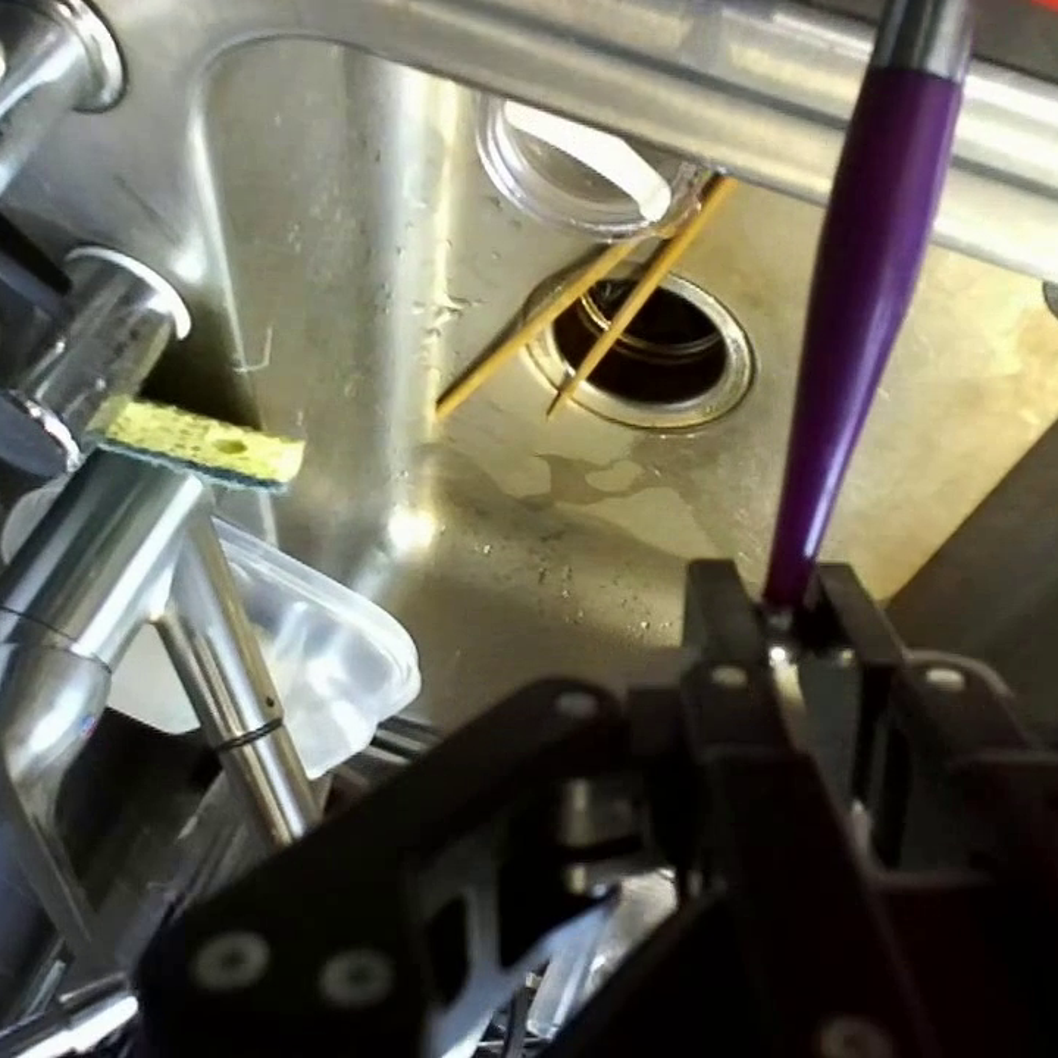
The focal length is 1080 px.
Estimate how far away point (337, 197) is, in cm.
42.6
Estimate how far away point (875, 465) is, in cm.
54.9
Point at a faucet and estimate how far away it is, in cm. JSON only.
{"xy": [43, 648], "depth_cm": 39.6}
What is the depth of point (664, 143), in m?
0.256
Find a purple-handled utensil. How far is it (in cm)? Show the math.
Position in the image: (877, 243)
Edges: (810, 289), (906, 313)
Size in the image = sqrt((906 - 810)^2 + (313 - 289)^2) = 99 px
True size ≈ 1.2 cm
Distance from the camera = focal length * true size / size in the image = 1080 * 1.2 / 99 = 13.1 cm
